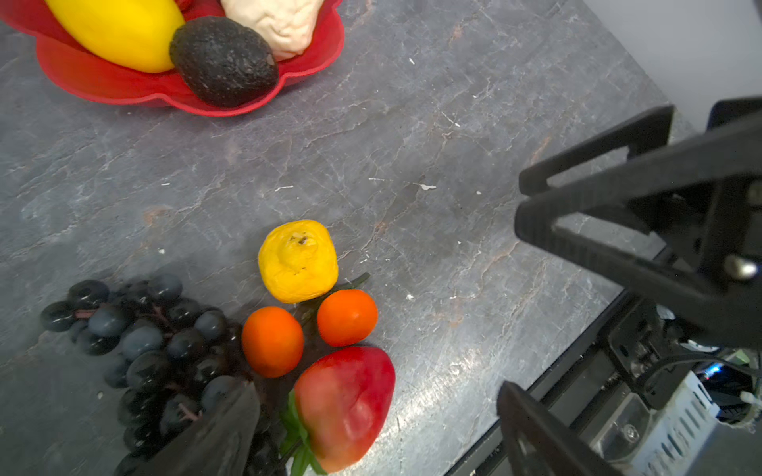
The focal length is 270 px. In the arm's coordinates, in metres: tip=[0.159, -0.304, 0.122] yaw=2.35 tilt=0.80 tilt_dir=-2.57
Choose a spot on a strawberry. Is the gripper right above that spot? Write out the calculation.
Strawberry: at (346, 405)
Where the gripper would land: (350, 370)
Offset right in the picture ≈ -0.003 m
Offset up in the picture ≈ -0.017 m
Picture right, in the arm's axes = (cos(yaw), sin(yaw)) = (cos(2.35), sin(2.35)) = (-0.703, 0.711)
Picture up, in the arm's axes = (-sin(yaw), cos(yaw)) = (-0.711, -0.703)
Move = offset right × picture right + offset up × picture up = -0.003 × (-0.703, 0.711) + (-0.017) × (-0.711, -0.703) = (0.014, 0.010) m
Target = tip + move = (0.159, -0.304) + (0.014, 0.010) = (0.173, -0.294) m
Length of the move = √(0.014² + 0.010²) = 0.017 m
Lined up (within 0.02 m)? 0.017 < 0.02, so yes
